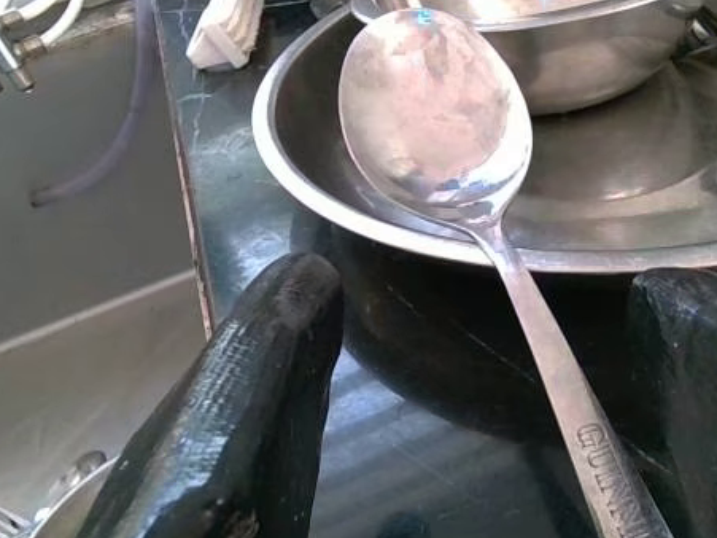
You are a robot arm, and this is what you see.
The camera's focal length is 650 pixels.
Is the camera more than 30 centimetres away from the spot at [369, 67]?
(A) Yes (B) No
(B)
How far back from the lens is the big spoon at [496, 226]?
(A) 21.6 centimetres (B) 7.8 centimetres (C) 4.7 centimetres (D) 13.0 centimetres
(D)
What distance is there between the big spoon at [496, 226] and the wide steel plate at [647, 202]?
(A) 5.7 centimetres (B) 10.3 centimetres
(A)
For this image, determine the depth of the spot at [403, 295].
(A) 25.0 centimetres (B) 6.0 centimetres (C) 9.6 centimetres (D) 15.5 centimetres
(D)
